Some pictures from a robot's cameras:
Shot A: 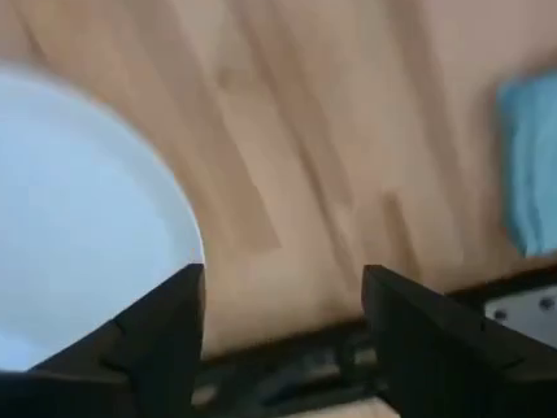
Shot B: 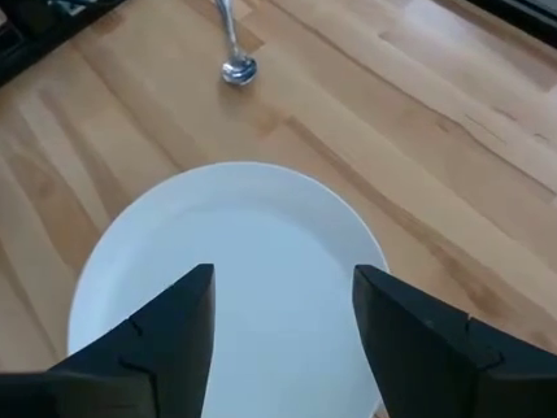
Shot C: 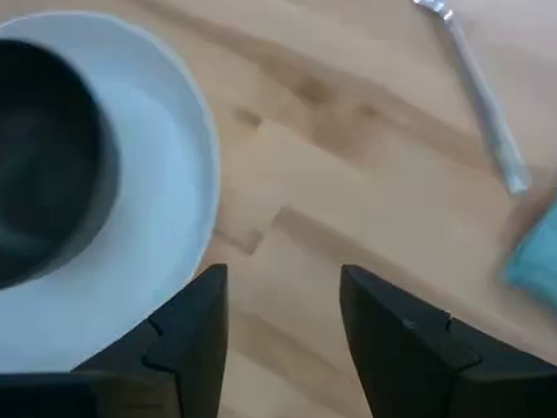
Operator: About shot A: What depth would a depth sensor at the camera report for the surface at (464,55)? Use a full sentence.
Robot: The scene depth at the surface at (464,55) is 253 mm.
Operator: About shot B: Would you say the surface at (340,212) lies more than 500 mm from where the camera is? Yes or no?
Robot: No
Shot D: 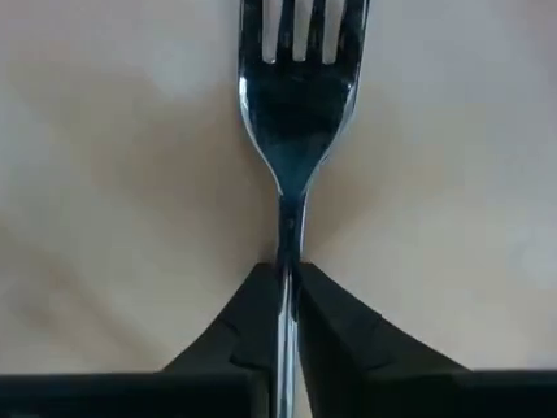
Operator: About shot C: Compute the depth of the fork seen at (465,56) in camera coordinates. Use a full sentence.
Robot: The camera sees the fork seen at (465,56) at a depth of 299 mm.
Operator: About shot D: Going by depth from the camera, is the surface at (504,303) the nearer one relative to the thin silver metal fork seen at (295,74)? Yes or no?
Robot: No
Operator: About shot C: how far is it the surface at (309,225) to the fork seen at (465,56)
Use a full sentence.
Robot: As the crow flies, the surface at (309,225) to the fork seen at (465,56) is 159 mm.
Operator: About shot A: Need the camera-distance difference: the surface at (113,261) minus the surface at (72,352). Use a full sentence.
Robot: The surface at (113,261) is farther from the camera than the surface at (72,352) by 263 mm.
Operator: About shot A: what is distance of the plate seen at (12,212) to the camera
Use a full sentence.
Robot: The plate seen at (12,212) has a depth from the camera of 306 mm.
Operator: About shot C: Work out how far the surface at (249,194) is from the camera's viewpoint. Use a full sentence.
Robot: The surface at (249,194) lies at roughly 296 mm from the camera.
